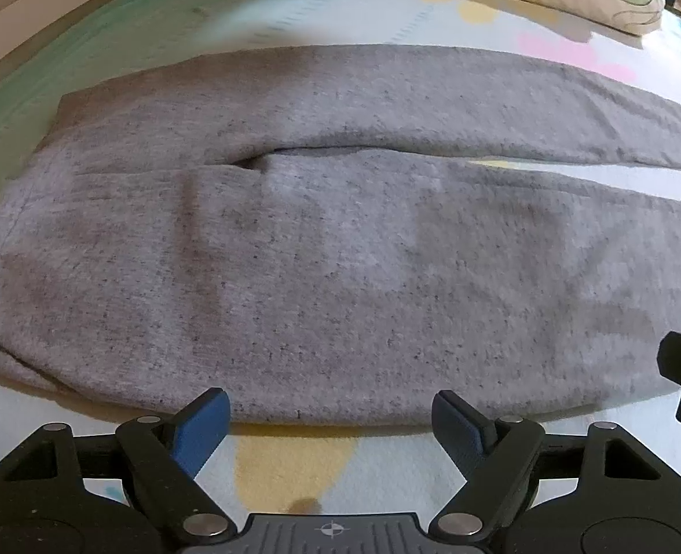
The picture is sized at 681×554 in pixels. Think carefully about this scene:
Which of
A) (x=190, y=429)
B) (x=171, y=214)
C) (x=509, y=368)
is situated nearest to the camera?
(x=190, y=429)

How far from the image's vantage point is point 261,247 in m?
0.268

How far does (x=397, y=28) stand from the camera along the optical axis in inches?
18.64

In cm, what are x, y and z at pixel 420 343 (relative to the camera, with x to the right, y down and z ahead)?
(4.6, 3.8, 23.9)

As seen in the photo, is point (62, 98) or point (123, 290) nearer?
point (123, 290)

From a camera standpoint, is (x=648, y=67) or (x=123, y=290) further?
(x=648, y=67)

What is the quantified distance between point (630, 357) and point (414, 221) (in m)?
0.174

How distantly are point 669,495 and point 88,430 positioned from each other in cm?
26.2

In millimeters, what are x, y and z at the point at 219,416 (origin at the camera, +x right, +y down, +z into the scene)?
(-37, 42, 121)

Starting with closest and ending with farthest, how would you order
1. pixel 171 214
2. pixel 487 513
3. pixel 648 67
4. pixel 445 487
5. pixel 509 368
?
pixel 487 513 < pixel 445 487 < pixel 509 368 < pixel 171 214 < pixel 648 67

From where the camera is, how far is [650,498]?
0.055 m

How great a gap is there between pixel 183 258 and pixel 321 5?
1.513 feet

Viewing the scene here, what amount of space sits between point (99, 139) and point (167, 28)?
292 mm

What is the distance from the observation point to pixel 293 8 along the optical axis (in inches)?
20.33

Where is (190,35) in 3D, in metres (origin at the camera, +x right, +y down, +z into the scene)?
(-0.196, -0.324, 0.480)

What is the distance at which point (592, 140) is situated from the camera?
1.105ft

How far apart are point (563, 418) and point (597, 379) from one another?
34 millimetres

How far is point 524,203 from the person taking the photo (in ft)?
0.948

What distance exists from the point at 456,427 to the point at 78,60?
645mm

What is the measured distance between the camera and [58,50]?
0.497 metres

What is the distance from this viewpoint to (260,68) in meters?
0.385

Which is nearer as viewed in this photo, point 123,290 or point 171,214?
point 123,290

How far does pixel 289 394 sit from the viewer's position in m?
0.218
